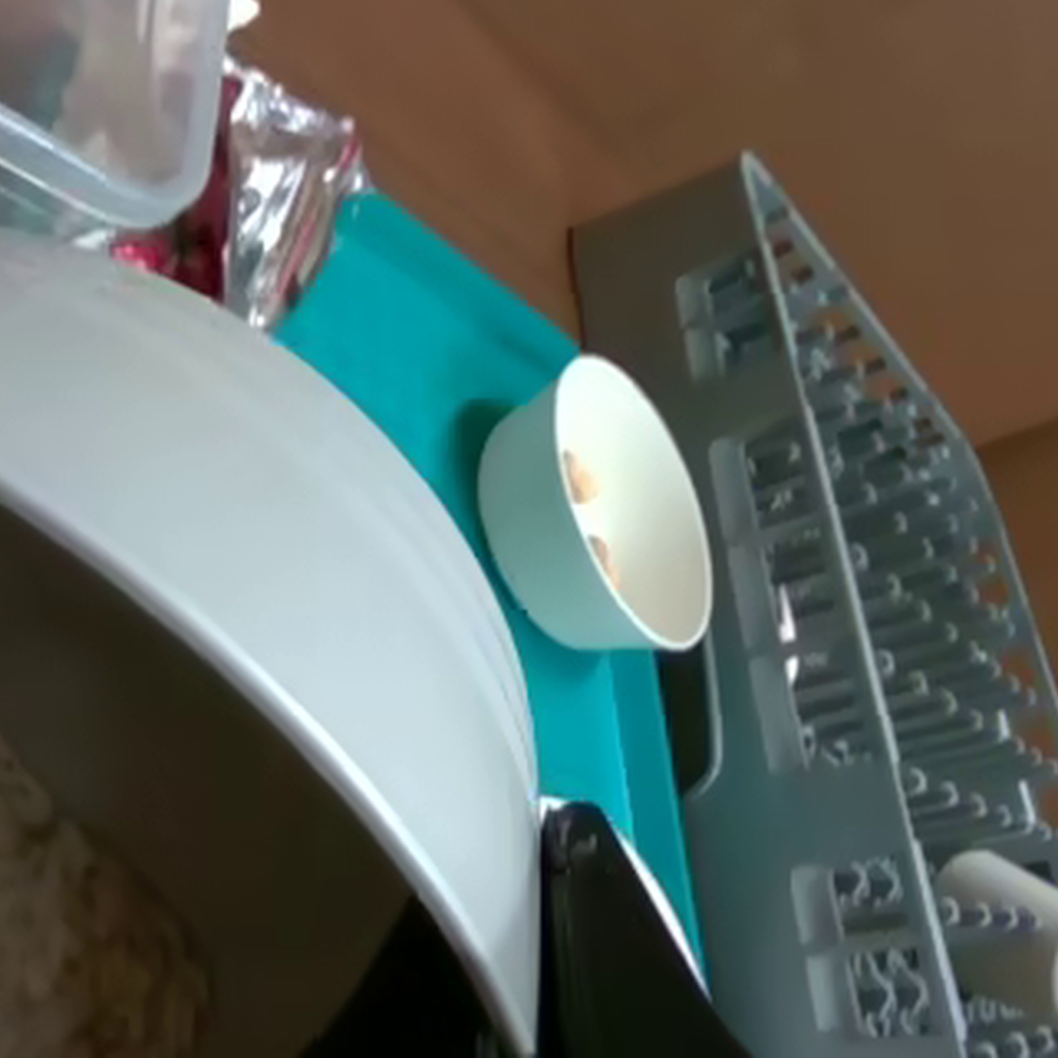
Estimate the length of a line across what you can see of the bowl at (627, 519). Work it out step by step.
Physical size ≈ 9.9 cm
Edge pixels: (549, 388), (635, 647)
Size in the image = sqrt((635 - 549)^2 + (647 - 388)^2) = 273 px
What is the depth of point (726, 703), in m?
0.45
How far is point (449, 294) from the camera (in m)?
0.44
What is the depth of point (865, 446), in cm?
81.4
